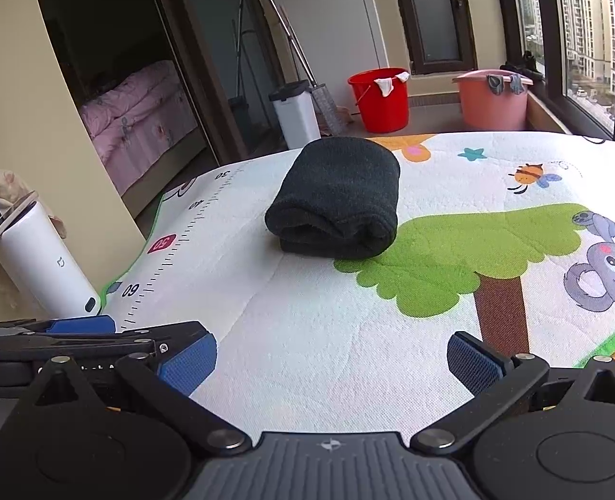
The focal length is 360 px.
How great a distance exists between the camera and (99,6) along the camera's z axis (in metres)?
1.669

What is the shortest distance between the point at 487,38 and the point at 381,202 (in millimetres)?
2175

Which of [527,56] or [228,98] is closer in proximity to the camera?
[527,56]

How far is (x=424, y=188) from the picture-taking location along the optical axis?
444 mm

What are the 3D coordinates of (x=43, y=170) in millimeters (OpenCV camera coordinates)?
(-644, -191, 679)

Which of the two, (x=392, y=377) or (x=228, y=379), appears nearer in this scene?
(x=392, y=377)

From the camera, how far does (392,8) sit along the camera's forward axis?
1.806 m

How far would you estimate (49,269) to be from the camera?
0.485 metres

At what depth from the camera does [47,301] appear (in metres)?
0.497

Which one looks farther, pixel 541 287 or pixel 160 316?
pixel 160 316

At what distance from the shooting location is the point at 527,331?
0.219 meters

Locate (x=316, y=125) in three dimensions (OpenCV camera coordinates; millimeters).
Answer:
(47, -711, 1966)

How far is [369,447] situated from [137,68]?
2.473 m

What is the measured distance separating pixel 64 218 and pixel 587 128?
5.575 feet

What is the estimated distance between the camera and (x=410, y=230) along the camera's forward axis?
1.195 ft

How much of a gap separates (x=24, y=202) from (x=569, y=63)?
1882mm

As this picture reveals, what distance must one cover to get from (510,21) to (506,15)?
0.049 metres

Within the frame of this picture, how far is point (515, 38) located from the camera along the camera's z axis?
5.301 ft

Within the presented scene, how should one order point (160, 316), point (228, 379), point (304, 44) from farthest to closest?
1. point (304, 44)
2. point (160, 316)
3. point (228, 379)

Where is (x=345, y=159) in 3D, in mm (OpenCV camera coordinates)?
(37, -89, 344)

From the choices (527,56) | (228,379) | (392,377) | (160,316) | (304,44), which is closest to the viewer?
(392,377)

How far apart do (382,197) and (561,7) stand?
1.553 meters

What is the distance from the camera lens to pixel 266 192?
571 mm
